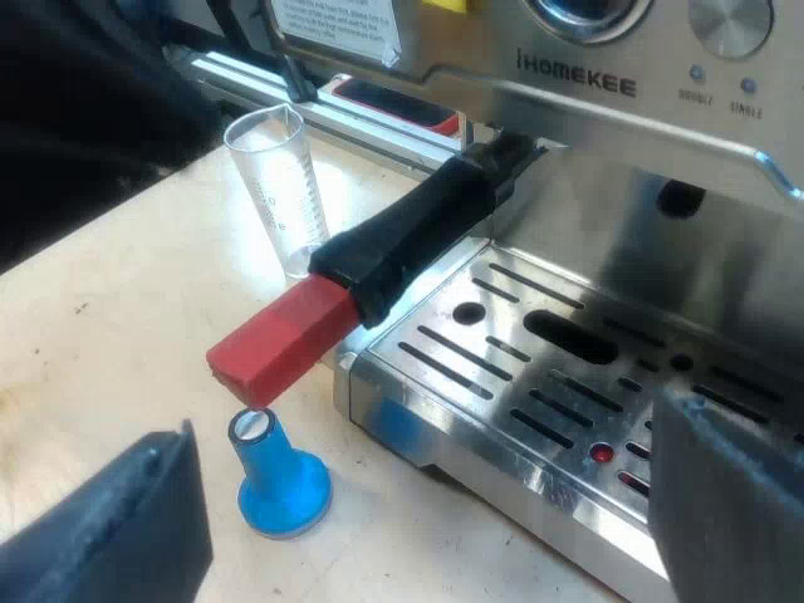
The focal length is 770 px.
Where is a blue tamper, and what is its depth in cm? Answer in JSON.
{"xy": [279, 484], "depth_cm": 39.9}
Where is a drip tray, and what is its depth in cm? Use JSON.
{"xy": [528, 364], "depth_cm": 40.0}
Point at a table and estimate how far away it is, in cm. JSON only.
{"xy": [113, 314], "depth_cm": 58.4}
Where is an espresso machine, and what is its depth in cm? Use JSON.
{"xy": [591, 76], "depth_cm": 21.2}
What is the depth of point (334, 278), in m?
0.295
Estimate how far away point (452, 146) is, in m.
0.636
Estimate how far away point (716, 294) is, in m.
0.375
